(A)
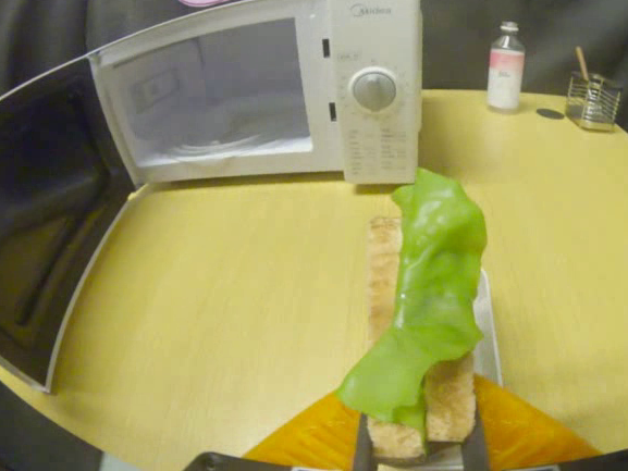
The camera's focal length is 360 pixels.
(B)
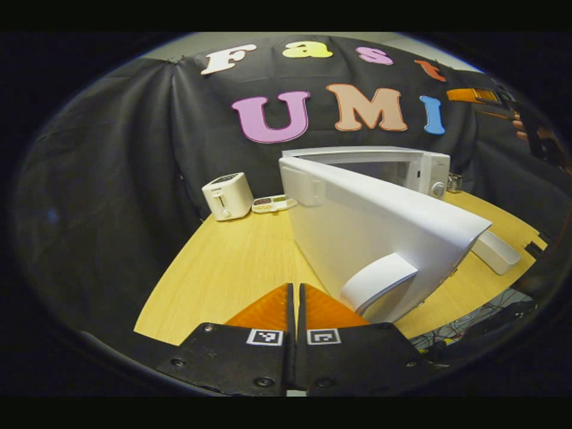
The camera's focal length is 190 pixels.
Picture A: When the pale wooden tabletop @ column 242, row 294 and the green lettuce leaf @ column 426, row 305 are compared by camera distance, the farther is the pale wooden tabletop.
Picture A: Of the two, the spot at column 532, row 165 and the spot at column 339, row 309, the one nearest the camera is the spot at column 339, row 309.
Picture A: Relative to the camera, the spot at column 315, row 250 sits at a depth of 13.3 inches.
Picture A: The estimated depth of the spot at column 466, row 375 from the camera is 3.9 inches.
